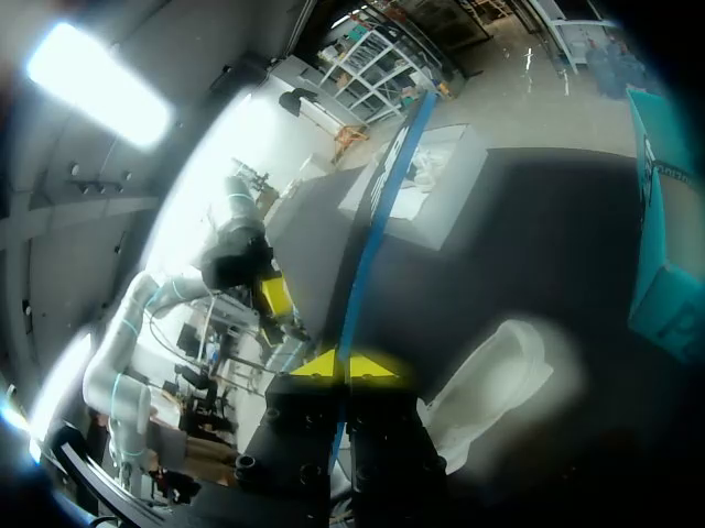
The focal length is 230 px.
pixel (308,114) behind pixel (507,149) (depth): 3655 mm.
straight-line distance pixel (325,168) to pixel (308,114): 1270 mm.
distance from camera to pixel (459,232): 422 mm.
